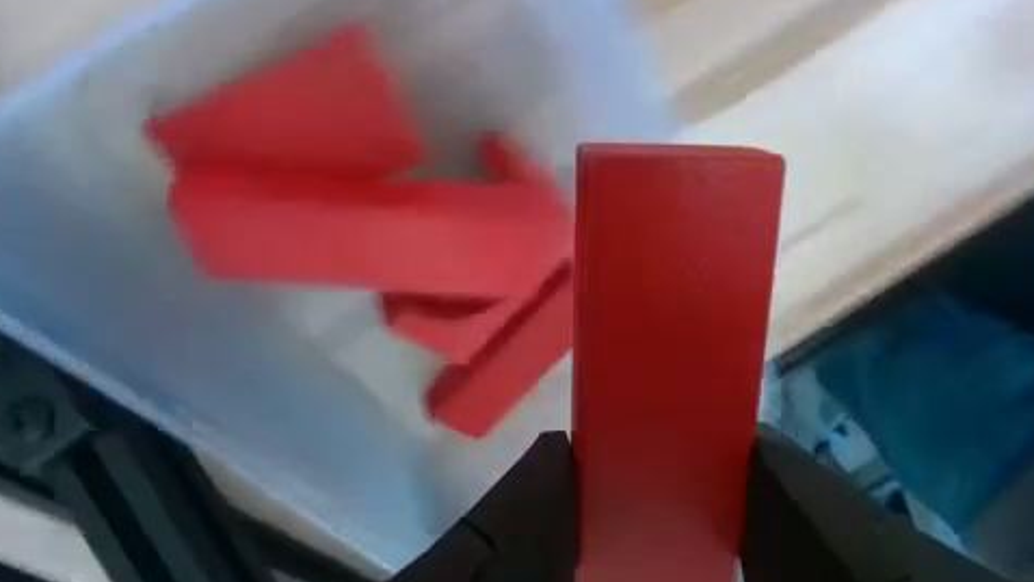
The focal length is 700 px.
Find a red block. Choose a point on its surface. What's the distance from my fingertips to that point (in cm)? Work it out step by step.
Where the fingertips would meet: pixel (645, 465), depth ≈ 11.0 cm
Red block: pixel (673, 379), depth ≈ 8.9 cm
Forward = object depth - fingertip depth = 8.9 - 11.0 = -2.1 cm
Right of the fingertips ≈ 0.2 cm
Down from the fingertips ≈ -1.4 cm
Distance = √(forward² + right² + down²) = √((-2.1)² + 0.2² + (-1.4)²) = 2.5 cm
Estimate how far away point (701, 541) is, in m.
0.10
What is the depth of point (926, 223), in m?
0.31
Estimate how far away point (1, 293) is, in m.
0.14
